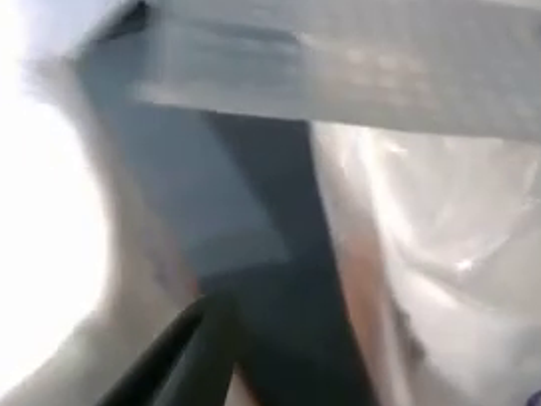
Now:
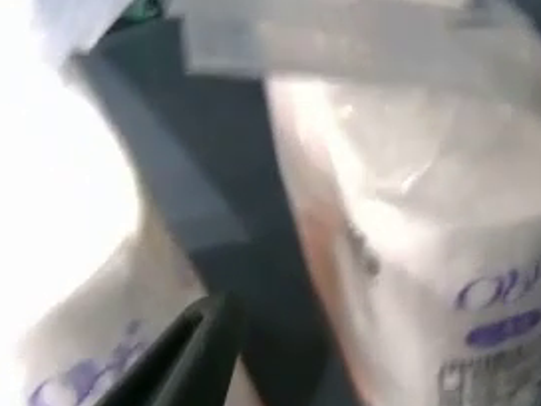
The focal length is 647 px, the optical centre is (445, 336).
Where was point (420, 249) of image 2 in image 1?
[480, 347]
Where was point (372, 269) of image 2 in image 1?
[417, 354]
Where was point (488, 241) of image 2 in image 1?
out of view
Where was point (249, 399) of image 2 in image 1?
out of view
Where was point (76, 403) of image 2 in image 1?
out of view
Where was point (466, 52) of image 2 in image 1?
out of view
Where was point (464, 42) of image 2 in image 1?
out of view
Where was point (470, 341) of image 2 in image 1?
out of view
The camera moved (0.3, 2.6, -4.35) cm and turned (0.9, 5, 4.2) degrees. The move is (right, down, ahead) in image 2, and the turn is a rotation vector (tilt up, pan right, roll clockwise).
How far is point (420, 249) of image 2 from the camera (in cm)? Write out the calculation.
In image 1: (480, 347)
Lens distortion: small
With the camera's turn undone = (480, 347) rotated by (-0.9, -5, -4.2) degrees = (425, 357)
Disparity in y = 357 − 249 = 108 px
Pixels from centre = 357 − 336 = 21 px
Depth = (focal length × move down − pixels from centre × move ahead) / disparity = (647 × 2.6 − 21 × (-4.35)) / 108 = (1682.2 − (-91.35)) / 108 = 1773.55 / 108 = 16.4 cm
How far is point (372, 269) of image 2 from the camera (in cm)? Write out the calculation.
In image 1: (417, 354)
Lens distortion: small
With the camera's turn undone = (417, 354) rotated by (-0.9, -5, -4.2) degrees = (362, 368)
Disparity in y = 368 − 269 = 99 px
Pixels from centre = 368 − 336 = 32 px
Depth = (focal length × move down − pixels from centre × move ahead) / disparity = (647 × 2.6 − 32 × (-4.35)) / 99 = (1682.2 − (-139.2)) / 99 = 1821.4 / 99 = 18.4 cm
